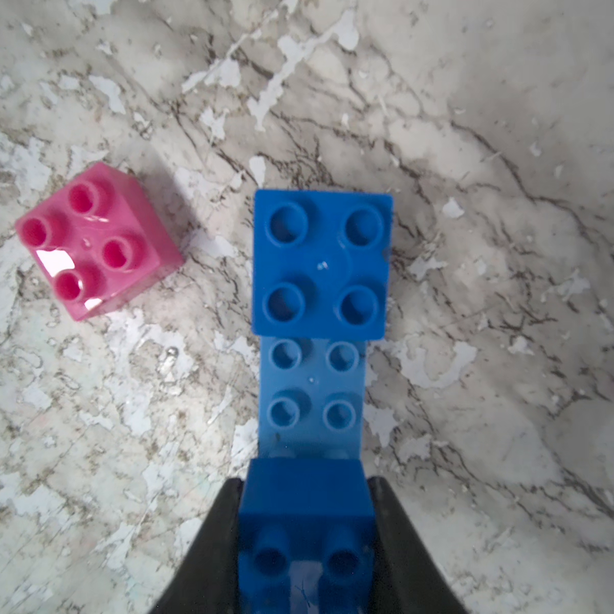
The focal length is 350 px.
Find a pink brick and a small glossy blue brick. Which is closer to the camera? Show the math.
Pink brick: pixel (97, 241), depth ≈ 9.9 cm
Small glossy blue brick: pixel (319, 233), depth ≈ 7.7 cm
Depths: 7.7 < 9.9
Closer to the camera: small glossy blue brick
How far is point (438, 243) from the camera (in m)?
0.116
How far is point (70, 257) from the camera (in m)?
0.100
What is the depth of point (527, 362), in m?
0.121
